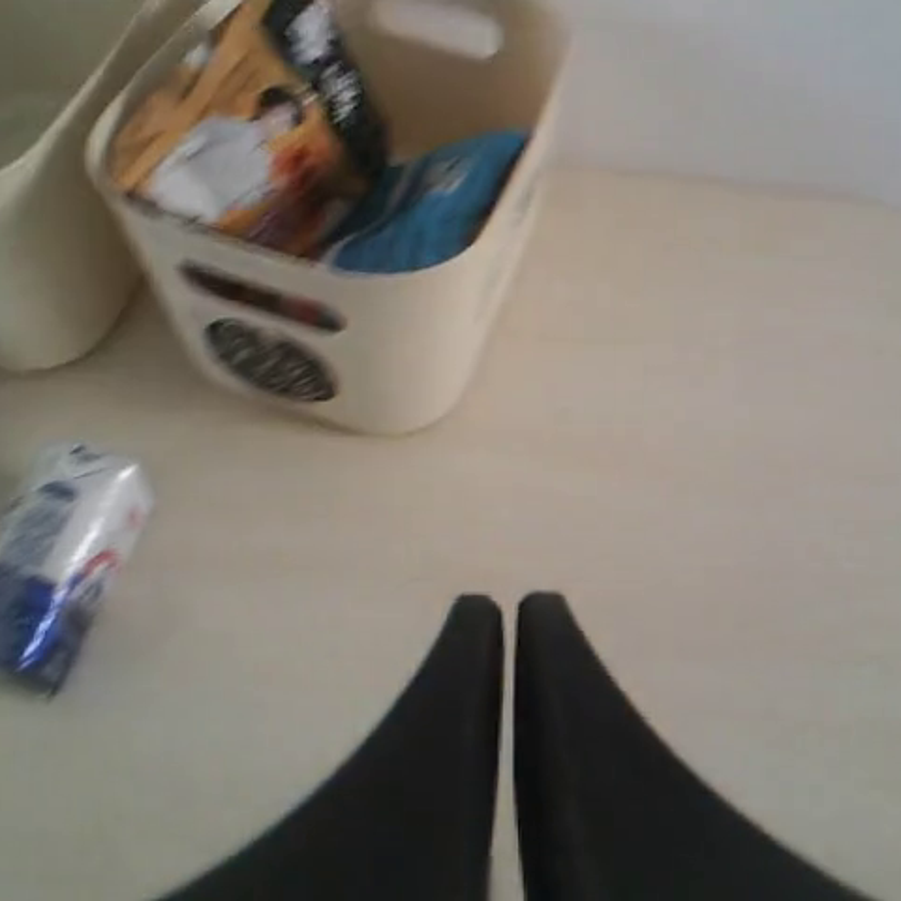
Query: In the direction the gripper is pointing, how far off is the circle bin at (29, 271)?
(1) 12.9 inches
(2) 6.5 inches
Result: 1
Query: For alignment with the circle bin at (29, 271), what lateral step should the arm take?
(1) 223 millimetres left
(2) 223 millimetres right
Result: 1
